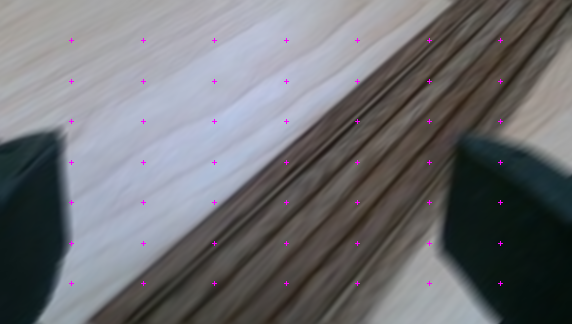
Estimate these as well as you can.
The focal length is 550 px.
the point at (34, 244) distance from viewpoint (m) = 0.08
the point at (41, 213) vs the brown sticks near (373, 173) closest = point at (41, 213)
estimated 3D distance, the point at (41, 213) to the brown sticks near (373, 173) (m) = 0.10
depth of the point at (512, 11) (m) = 0.21
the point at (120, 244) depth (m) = 0.14
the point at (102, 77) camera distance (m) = 0.16
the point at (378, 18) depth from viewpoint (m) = 0.20
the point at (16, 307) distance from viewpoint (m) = 0.07
